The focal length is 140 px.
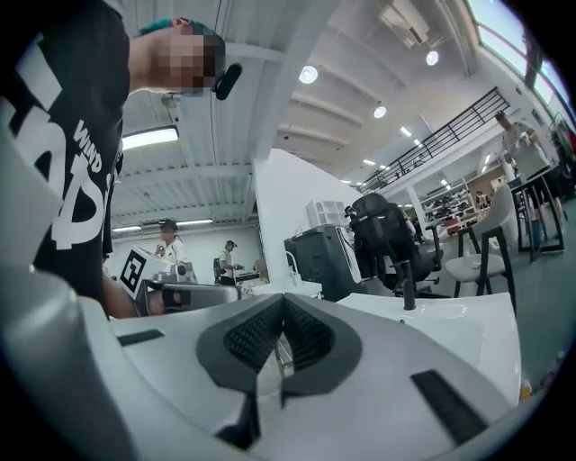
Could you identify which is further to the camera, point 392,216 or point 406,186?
point 406,186

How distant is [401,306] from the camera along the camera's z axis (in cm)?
38.1

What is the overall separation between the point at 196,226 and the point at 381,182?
7.800 meters

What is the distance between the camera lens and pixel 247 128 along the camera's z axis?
1.621 metres

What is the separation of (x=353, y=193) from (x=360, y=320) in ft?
14.274

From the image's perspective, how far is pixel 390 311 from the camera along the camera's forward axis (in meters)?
0.385

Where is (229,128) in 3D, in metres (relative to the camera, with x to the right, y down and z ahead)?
(-0.790, -1.373, 1.540)

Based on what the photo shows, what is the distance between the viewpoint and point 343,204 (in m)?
3.179

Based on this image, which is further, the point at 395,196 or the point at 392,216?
the point at 395,196

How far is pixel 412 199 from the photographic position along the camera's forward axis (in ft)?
13.162

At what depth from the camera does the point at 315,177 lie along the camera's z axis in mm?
3427

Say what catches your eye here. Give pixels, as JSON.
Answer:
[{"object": "sink", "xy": [454, 325]}]

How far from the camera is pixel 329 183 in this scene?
3.557m

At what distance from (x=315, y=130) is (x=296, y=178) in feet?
13.222

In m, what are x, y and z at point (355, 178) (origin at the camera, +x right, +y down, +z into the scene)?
(3.964, -2.873, 7.151)

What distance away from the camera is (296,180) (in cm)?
316.7

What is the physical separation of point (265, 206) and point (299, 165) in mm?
2160

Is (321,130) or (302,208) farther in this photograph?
(321,130)
